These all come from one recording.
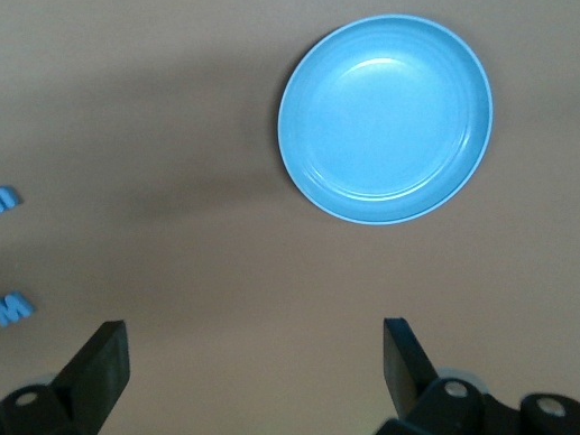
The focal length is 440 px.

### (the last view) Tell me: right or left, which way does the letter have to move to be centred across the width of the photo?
Right

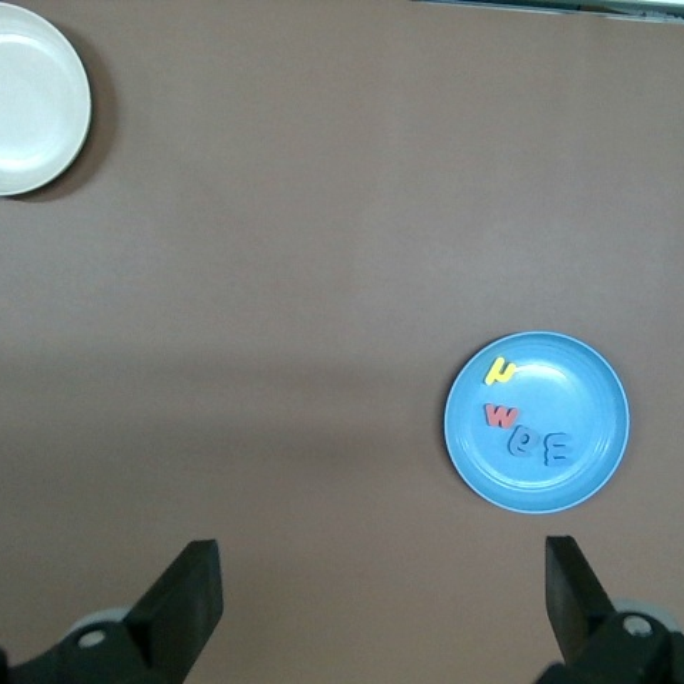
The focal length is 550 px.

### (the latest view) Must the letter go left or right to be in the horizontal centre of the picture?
Left

